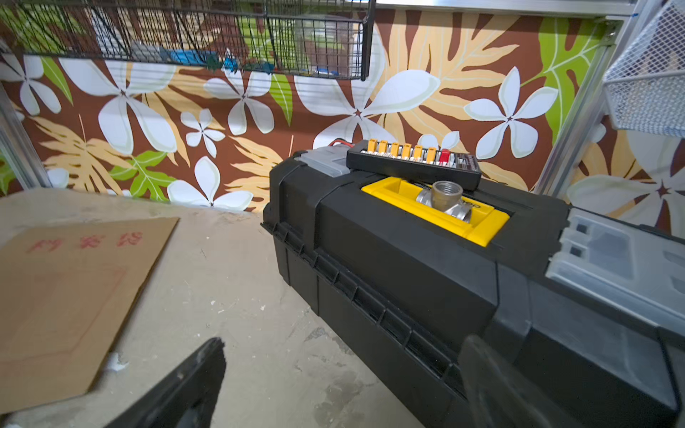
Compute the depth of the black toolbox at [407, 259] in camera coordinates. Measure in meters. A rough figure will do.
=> I'd say 0.18 meters.
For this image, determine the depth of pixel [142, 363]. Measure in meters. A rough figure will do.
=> Around 0.27 meters.
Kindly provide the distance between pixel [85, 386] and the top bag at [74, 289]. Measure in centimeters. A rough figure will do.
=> roughly 16 centimeters
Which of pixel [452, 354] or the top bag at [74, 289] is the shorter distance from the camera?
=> Pixel [452, 354] is nearer the lens.
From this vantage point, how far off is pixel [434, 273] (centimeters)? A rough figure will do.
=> That's 17 centimeters.
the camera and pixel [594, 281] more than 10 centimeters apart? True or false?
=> True
